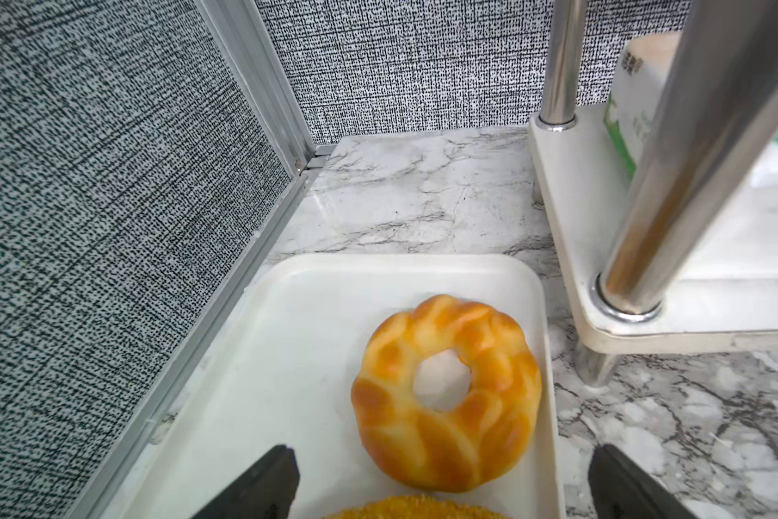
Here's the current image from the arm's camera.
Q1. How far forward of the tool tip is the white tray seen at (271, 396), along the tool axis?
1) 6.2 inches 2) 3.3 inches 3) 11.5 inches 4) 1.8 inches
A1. 2

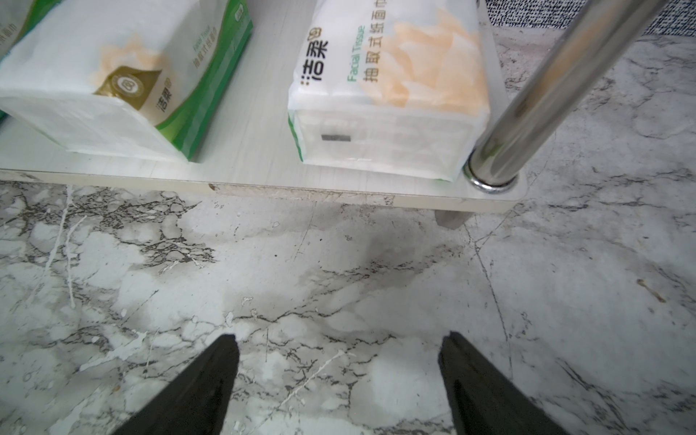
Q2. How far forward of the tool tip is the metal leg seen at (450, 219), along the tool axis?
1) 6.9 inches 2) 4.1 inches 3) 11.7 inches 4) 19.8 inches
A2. 2

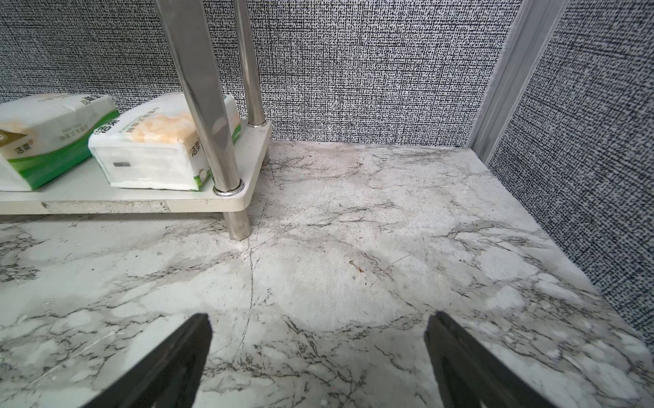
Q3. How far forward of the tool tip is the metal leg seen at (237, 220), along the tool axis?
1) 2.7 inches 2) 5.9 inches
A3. 2

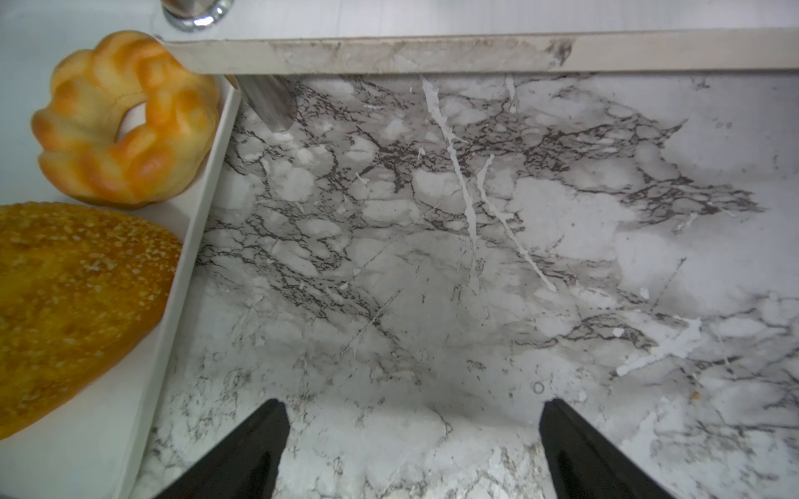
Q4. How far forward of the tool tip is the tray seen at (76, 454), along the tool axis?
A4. 0.9 inches

